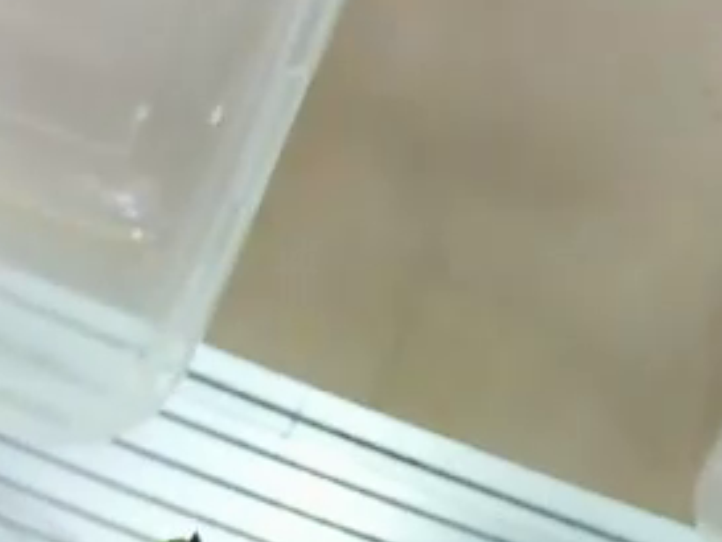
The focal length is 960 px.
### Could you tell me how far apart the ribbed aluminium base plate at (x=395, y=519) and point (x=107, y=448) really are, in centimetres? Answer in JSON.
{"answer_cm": 17.2}

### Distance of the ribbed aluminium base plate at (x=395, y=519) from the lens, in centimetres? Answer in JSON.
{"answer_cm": 54.7}

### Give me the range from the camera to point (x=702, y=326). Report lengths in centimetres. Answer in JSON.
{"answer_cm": 33.1}

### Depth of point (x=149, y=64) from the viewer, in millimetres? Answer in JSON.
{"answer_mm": 307}

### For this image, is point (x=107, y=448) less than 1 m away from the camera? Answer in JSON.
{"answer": true}

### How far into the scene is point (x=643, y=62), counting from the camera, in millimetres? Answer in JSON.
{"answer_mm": 297}

